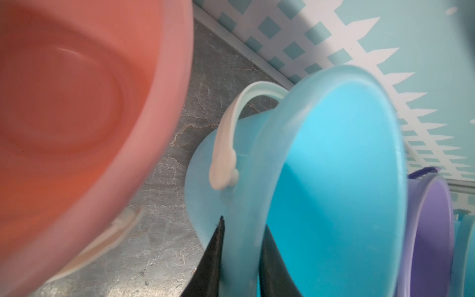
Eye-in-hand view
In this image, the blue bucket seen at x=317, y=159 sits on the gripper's right.
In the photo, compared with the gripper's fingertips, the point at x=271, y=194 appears higher.
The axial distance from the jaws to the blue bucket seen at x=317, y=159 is 10 cm.
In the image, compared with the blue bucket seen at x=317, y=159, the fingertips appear lower.
